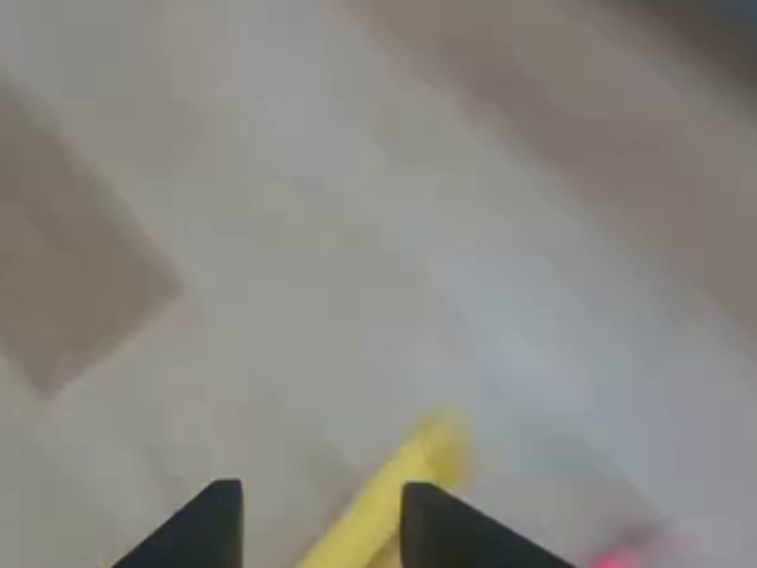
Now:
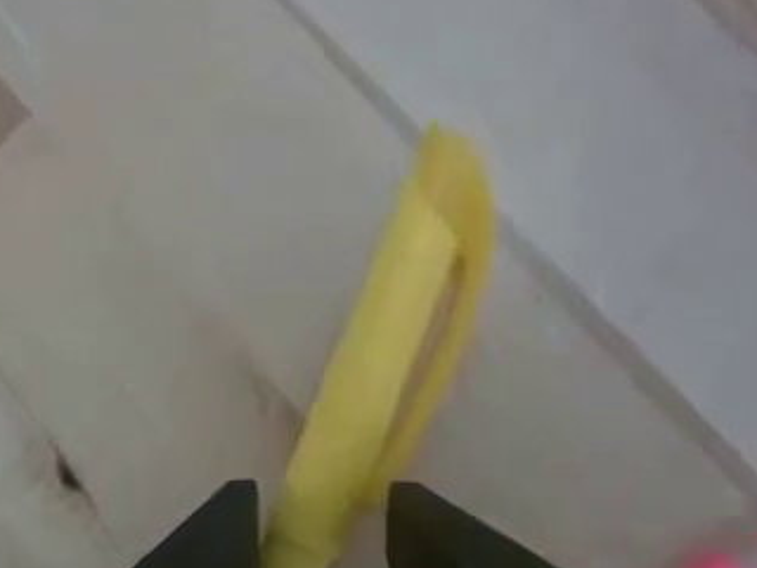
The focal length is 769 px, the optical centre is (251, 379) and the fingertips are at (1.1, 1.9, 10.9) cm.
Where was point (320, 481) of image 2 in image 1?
[351, 539]
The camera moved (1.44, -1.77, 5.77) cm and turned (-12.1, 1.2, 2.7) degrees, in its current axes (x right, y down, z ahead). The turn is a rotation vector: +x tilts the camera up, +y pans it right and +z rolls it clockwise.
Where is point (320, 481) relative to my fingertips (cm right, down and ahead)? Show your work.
Match in image 1: (351, 539)
Lens distortion: small
Corrected for the turn = (351, 539) rotated by (12.1, -1.2, -2.7) degrees = (336, 370)
Shift in y = 370 - 481 = -111 px
Pixels from centre = 370 - 379 = -9 px
Depth = (focal length × move down - pixels from centre × move ahead) / shift = (769 × (-1.77) - (-9) × 5.77) / (-111) = (-1361.13 - (-51.93)) / (-111) = -1309.2 / (-111) = 11.8 cm
Right of the camera = (x - centre x) × depth / focal length = (320 - 251) × 11.8 / 769 = 1.1 cm
Down from the camera = (y - centre y) × depth / focal length = (481 - 379) × 11.8 / 769 = 1.6 cm
From the fingertips = (right, down, depth) - fingertips = (1.1, 1.6, 11.8) - (1.1, 1.9, 10.9) = (0.0, -0.3, 0.9) cm
Would closing now pinch that exact spot? maybe
